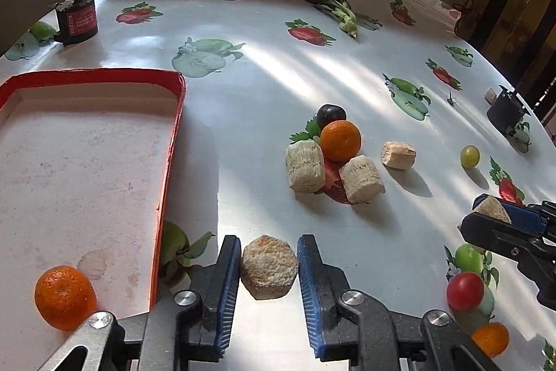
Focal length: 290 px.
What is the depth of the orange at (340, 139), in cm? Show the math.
Real size: about 3.5 cm
Opposite edges: (340, 120), (340, 162)
Size in pixels = 162 - 120 = 42 px
Distance = focal length * real size / size in pixels = 290 * 3.5 / 42 = 24.2 cm
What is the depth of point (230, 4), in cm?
42.8
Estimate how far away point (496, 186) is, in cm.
27.7
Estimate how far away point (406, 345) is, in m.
0.062
